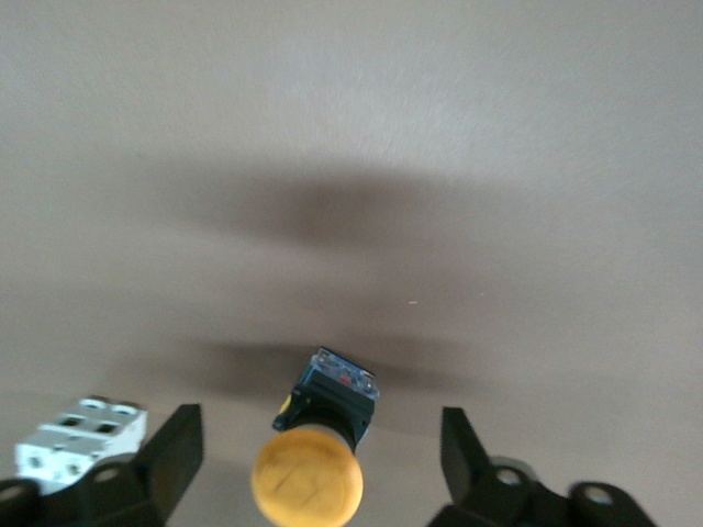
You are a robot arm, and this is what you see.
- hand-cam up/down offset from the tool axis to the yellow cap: 1 centimetre down
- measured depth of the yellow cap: 14 centimetres
